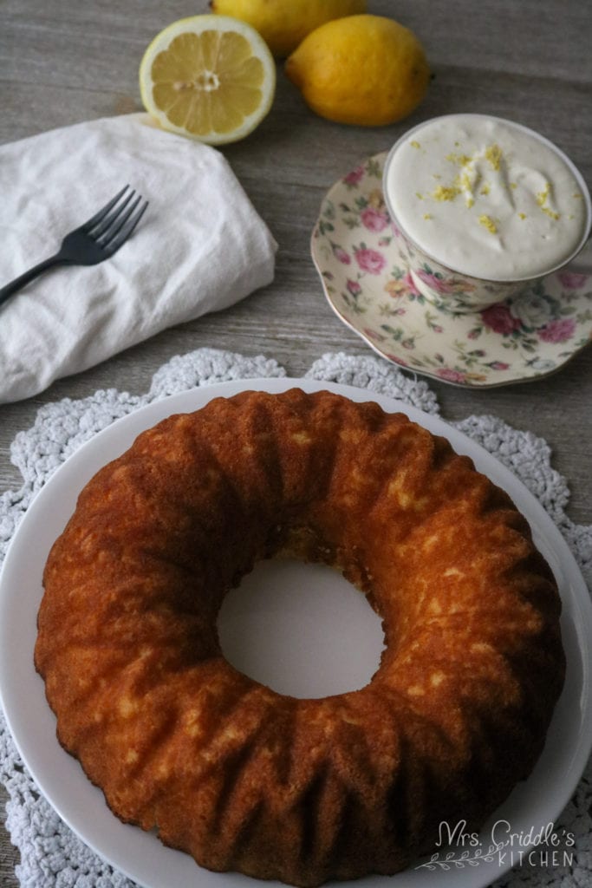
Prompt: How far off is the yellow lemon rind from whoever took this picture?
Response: Around 74.2 centimeters.

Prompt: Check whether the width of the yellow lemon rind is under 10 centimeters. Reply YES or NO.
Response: YES

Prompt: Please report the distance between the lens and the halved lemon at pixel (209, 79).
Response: Estimated at 74.7 centimeters.

